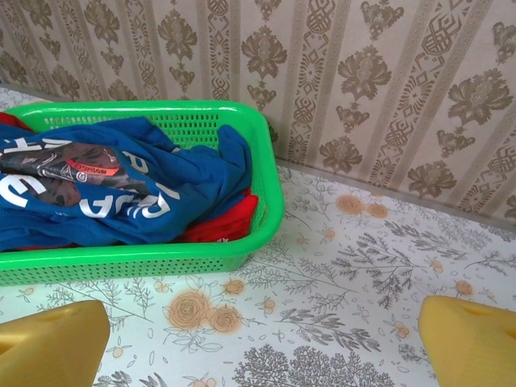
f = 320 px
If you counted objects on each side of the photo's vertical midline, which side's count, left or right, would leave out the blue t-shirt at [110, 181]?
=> right
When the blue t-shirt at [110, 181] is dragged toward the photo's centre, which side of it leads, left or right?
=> right
